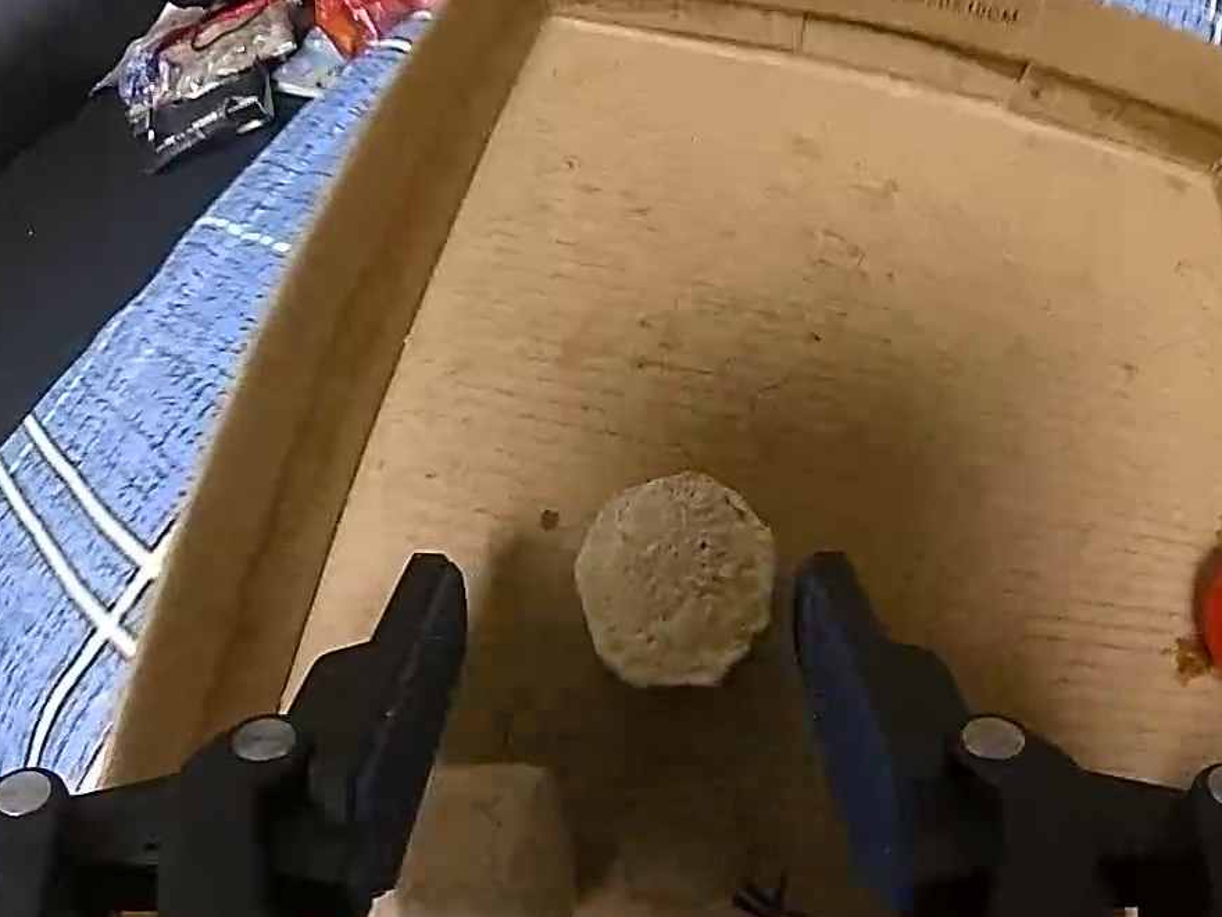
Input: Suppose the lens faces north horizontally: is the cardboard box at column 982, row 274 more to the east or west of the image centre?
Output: east
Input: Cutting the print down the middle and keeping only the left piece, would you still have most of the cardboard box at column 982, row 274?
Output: no
